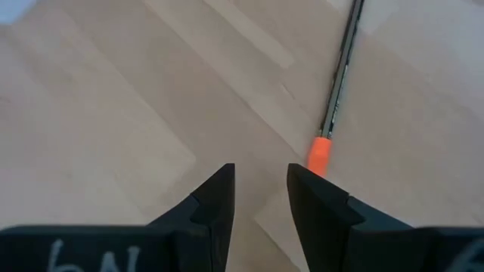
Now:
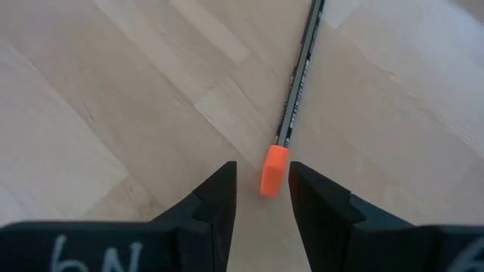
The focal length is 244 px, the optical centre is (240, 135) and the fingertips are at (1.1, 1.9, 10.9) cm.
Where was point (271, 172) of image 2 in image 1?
[317, 161]
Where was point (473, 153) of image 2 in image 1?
out of view
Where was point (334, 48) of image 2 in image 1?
[371, 53]
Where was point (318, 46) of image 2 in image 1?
[355, 51]
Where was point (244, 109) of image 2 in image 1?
[291, 107]
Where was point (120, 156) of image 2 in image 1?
[189, 146]
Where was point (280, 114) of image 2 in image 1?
[323, 112]
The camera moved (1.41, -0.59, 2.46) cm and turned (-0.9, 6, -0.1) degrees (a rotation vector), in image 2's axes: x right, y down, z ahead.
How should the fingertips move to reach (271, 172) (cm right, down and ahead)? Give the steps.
Same point in image 1: (317, 161)
Lens distortion: small
With the camera's turn undone = (317, 161) rotated by (0.9, -6, 0.1) degrees = (290, 157)
Shift in x = 290 - 271 = 19 px
Pixels from centre = 290 - 240 = 50 px
Depth = (focal length * move right - pixels from centre * move ahead) / shift = (244 * 1.41 - 50 * 2.46) / 19 = (344.04 - 123) / 19 = 221.04 / 19 = 11.6 cm
Right of the camera = (x - centre x) * depth / focal length = (271 - 240) * 11.6 / 244 = 1.5 cm
Down from the camera = (y - centre y) * depth / focal length = (172 - 135) * 11.6 / 244 = 1.8 cm
From the fingertips = (right, down, depth) - fingertips = (1.5, 1.8, 11.6) - (1.1, 1.9, 10.9) = (0.4, -0.1, 0.7) cm
Is that point where the fingertips would close? maybe
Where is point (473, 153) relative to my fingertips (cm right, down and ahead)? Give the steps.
Same point in image 1: out of view, so can't triangulate
Estimated depth ≈ 13.4 cm
Right of the camera = (x - centre x) * depth / focal length = (473 - 240) * 13.4 / 244 = 12.8 cm
Down from the camera = (y - centre y) * depth / focal length = (153 - 135) * 13.4 / 244 = 1.0 cm
From the fingertips = (right, down, depth) - fingertips = (12.8, 1.0, 13.4) - (1.1, 1.9, 10.9) = (11.7, -0.9, 2.5) cm
Is that point where the fingertips would close? no
